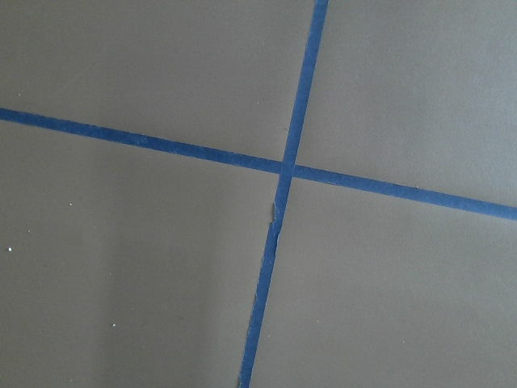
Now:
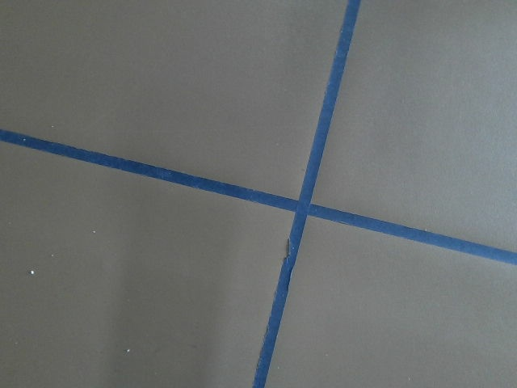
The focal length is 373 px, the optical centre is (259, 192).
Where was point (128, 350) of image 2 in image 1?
[114, 324]
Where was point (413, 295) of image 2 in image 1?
[405, 255]
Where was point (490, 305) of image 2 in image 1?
[487, 263]
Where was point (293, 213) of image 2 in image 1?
[277, 176]
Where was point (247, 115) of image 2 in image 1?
[224, 73]
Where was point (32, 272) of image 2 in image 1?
[10, 249]
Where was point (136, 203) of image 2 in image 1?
[112, 172]
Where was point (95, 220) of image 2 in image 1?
[71, 192]
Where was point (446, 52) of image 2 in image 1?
out of view
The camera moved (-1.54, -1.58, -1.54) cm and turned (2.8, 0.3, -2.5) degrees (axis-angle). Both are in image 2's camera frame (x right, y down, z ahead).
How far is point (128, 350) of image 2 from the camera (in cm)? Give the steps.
In image 1: (114, 324)
Lens distortion: small
Corrected for the turn = (114, 324) rotated by (-2.8, -0.3, 2.5) degrees = (103, 339)
Shift in x = 103 − 128 = -25 px
Pixels from centre = 103 − 259 = -156 px
Depth = (focal length × move right − pixels from centre × move ahead) / shift = (373 × (-1.54) − (-156) × (-1.54)) / (-25) = (-574.42 − 240.24) / (-25) = -814.66 / (-25) = 32.6 cm
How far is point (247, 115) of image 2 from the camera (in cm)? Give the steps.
In image 1: (224, 73)
Lens distortion: small
Corrected for the turn = (224, 73) rotated by (-2.8, -0.3, 2.5) degrees = (227, 91)
Shift in y = 91 − 115 = -24 px
Pixels from centre = 91 − 192 = -101 px
Depth = (focal length × move down − pixels from centre × move ahead) / shift = (373 × (-1.58) − (-101) × (-1.54)) / (-24) = (-589.34 − 155.54) / (-24) = -744.88 / (-24) = 31.0 cm
